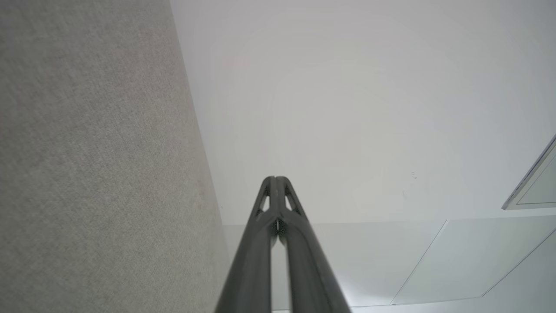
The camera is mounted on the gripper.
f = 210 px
how far away is the spot at column 91, row 241 from the camera in this shot
Measure in centimetres. -> 16 centimetres
What's the distance to the spot at column 58, row 100 from the camera position in centimetres? -> 13 centimetres
Find the depth of the spot at column 105, row 61. Measure in centimetres. -> 17 centimetres
Need the closer of the spot at column 109, row 51 and the spot at column 144, row 224 to the camera. -> The spot at column 109, row 51
I'm checking: the spot at column 70, row 20 further than 30 centimetres from the camera? -> No
